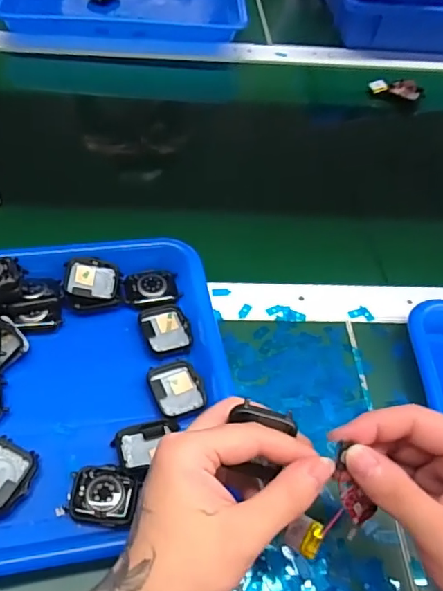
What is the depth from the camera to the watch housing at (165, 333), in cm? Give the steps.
Edge pixels: (140, 329), (191, 329)
Physical size parallel to the image plane ≈ 4.2 cm
Apparent size = 191 − 140 = 51 px
Focal length ≈ 510 px
Distance = focal length × physical size ÷ apparent size = 510 × 4.2 ÷ 51 = 42.0 cm
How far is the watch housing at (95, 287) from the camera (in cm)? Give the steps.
Edge pixels: (63, 285), (121, 284)
Physical size parallel to the image plane ≈ 4.9 cm
Apparent size = √((121 − 63)² + (285 − 284)²) = 58 px
Distance = focal length × physical size ÷ apparent size = 510 × 4.9 ÷ 58 = 43.1 cm
